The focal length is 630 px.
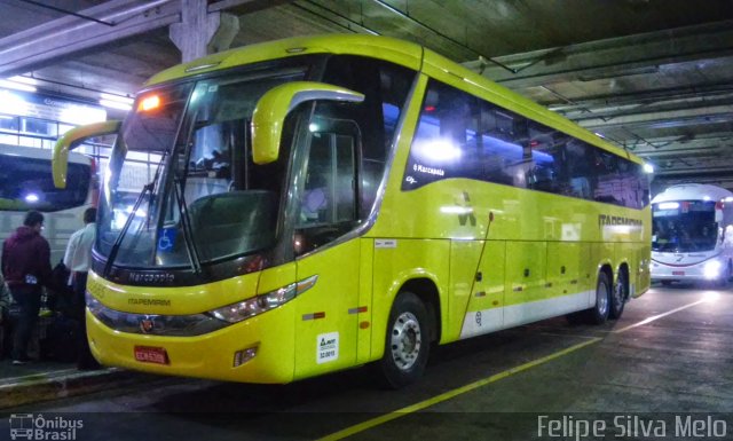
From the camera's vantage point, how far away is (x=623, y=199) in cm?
1411

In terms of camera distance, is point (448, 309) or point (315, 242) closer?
point (315, 242)

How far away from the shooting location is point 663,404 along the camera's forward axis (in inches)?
257

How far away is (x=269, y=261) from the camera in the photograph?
209 inches

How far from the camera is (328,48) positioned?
6.00m

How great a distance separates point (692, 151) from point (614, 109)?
10980 millimetres

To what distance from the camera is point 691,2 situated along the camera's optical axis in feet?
40.1

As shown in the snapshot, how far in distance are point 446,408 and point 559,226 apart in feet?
17.7

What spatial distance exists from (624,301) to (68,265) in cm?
1133

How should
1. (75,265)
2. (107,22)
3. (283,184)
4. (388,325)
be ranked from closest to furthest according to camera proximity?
(283,184) < (388,325) < (75,265) < (107,22)

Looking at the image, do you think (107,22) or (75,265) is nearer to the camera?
(75,265)

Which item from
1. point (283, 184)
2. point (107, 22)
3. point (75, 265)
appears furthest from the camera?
point (107, 22)

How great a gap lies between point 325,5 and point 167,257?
8.70 m

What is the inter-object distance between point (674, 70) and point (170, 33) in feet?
42.4

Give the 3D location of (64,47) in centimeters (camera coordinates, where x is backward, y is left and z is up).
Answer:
(-1293, 622, 357)

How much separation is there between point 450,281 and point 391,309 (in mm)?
1264

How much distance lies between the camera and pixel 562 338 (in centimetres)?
1085

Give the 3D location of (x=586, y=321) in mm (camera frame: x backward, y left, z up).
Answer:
(-12758, -4485, -2050)

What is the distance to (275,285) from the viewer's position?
5316 mm

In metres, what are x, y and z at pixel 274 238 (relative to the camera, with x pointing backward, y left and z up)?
(-5.36, 0.79, -0.16)

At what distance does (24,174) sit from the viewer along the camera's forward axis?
14656 mm

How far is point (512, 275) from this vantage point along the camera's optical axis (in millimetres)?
9172

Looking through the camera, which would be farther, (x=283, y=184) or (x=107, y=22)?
(x=107, y=22)
